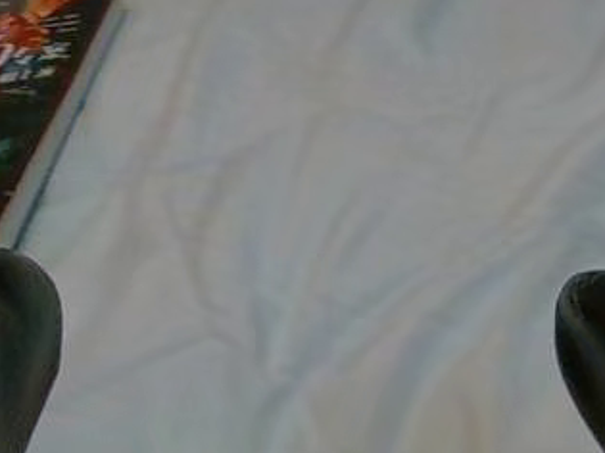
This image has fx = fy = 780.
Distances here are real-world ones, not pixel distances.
> So how far is the point at (237, 377) from the point at (93, 321)?
61 mm
> So how far is the point at (350, 58) from the point at (287, 27)?
47 mm
> So how far is the point at (544, 156) from the point at (532, 121)?
22 mm
> How far is the point at (350, 58) beyond the point at (544, 156) as seen from the camera?
67 mm
> is the camera less than 700 mm away from the point at (93, 321)
yes
> whats closer to the camera the point at (287, 27) or the point at (532, 121)
the point at (532, 121)
